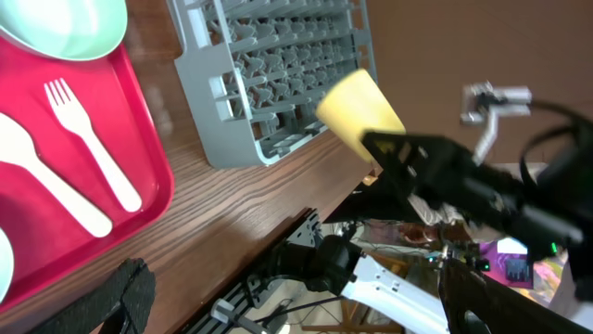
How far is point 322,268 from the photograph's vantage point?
463mm

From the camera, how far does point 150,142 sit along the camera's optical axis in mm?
372

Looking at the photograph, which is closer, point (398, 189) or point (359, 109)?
point (398, 189)

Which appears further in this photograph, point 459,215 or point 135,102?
point 135,102

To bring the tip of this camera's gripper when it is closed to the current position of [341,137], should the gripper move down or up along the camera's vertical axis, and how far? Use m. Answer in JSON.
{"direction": "up", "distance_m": 0.069}

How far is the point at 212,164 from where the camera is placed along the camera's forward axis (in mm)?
454

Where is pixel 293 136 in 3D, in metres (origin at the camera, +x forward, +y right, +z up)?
(0.499, -0.006, 0.052)

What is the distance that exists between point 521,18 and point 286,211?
64.0 centimetres

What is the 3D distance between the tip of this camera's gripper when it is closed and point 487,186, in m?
0.247

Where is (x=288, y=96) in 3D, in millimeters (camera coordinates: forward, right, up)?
(587, -16, 138)

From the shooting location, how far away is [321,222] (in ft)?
2.354

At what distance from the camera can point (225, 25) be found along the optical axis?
1.158ft

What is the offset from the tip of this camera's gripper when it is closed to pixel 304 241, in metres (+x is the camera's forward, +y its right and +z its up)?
(0.517, 0.016, -0.116)

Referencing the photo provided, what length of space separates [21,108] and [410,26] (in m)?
0.763

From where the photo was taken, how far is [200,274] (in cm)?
44.0

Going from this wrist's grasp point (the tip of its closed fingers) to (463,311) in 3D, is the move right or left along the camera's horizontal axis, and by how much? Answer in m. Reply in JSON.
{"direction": "right", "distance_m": 0.047}

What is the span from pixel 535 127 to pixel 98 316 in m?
0.869

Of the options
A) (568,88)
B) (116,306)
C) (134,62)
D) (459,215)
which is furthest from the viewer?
(568,88)

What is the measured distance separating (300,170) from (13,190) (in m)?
0.462

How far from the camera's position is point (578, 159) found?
0.227m

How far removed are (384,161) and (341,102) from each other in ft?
0.260

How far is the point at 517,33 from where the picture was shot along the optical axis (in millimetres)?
643

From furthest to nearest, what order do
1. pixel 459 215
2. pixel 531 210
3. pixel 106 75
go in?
pixel 106 75, pixel 459 215, pixel 531 210

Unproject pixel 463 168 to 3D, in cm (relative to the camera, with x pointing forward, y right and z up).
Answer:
(27.6, 15.4, 0.0)

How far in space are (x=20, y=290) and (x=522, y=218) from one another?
45.1 cm

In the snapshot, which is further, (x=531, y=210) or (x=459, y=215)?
(x=459, y=215)

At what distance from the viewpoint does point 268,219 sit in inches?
22.14
